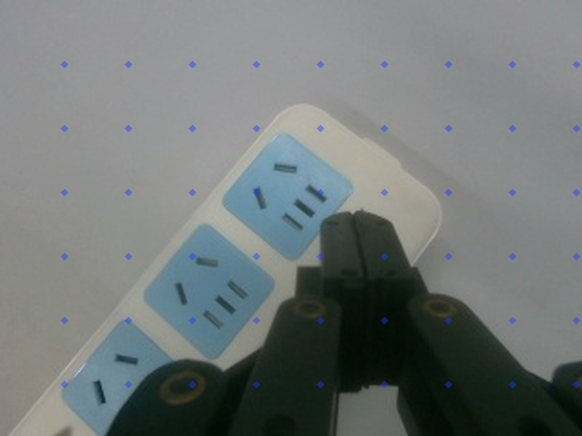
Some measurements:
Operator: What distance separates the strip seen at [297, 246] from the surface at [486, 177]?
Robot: ~8.6 centimeters
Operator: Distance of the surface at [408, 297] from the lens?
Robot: ~8.0 centimeters
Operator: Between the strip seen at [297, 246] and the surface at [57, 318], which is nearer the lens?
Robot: the strip seen at [297, 246]
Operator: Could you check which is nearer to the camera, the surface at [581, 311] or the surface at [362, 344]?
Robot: the surface at [362, 344]
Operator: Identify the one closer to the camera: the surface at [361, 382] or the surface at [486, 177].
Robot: the surface at [361, 382]
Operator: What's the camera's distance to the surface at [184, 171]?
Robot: ~17.5 centimeters
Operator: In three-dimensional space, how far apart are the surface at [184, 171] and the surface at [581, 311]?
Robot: ~17.2 centimeters
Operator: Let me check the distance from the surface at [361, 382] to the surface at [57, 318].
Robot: ~14.5 centimeters
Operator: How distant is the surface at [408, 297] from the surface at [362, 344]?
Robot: ~1.4 centimeters
